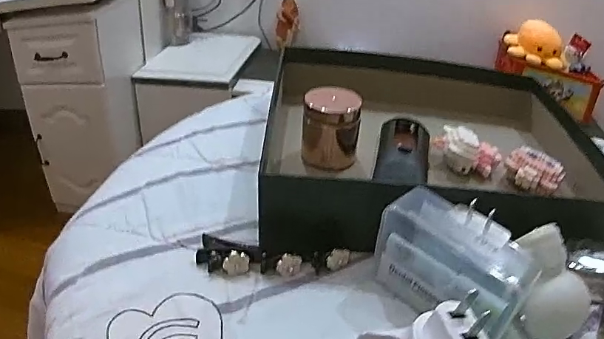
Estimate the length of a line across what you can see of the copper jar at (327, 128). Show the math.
Real size ≈ 4.3 cm
Opposite edges: (302, 127), (358, 130)
Size in pixels = √((358 - 302)² + (130 - 127)²) = 56 px
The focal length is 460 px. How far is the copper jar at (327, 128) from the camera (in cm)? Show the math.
Distance = focal length × real size / size in pixels = 460 × 4.3 / 56 = 35.3 cm
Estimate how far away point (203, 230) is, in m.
0.300
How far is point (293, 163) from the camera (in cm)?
37.0
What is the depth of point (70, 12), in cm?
96.0
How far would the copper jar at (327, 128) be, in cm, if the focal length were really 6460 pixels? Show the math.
Distance = focal length × real size / size in pixels = 6460 × 4.3 / 56 = 496.0 cm
